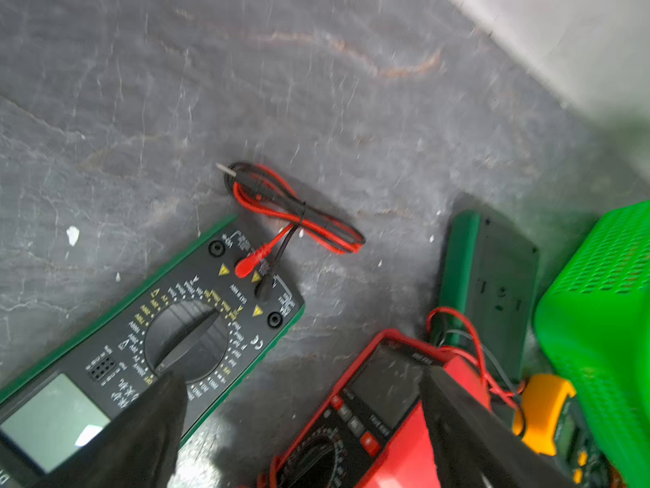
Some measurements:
Operator: Tell me the horizontal and vertical moves to align the end effector with the yellow multimeter located at (542, 405).
Robot: Jog 210 millimeters to the right and 146 millimeters down.
Operator: Check the distance from my fingertips to the red multimeter located at (378, 414).
Robot: 92 millimeters in a straight line.
Operator: From the wrist camera view, is the dark green multimeter located at (493, 278) on the gripper's left side? Reply YES or NO.
Robot: NO
Operator: If we only count the gripper's forward direction, how far is the dark green multimeter located at (493, 278) from the fingertips?
Robot: 124 millimeters more.
